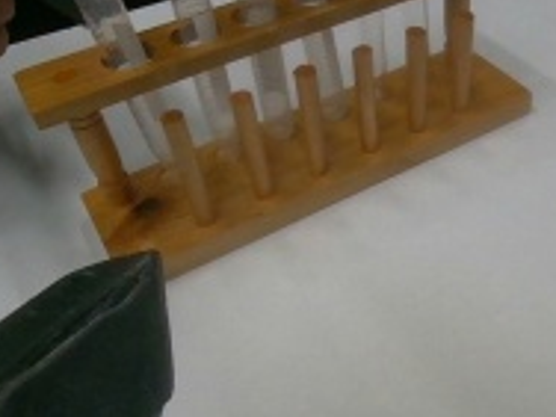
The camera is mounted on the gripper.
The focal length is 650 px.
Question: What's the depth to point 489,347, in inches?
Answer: approx. 9.9 in

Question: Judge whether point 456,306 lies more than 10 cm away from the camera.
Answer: yes

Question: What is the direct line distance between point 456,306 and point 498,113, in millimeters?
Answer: approx. 130 mm

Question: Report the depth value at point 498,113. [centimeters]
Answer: approx. 34.6 cm

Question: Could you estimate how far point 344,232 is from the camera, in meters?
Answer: approx. 0.315 m

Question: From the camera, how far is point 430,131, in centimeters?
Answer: approx. 33.9 cm

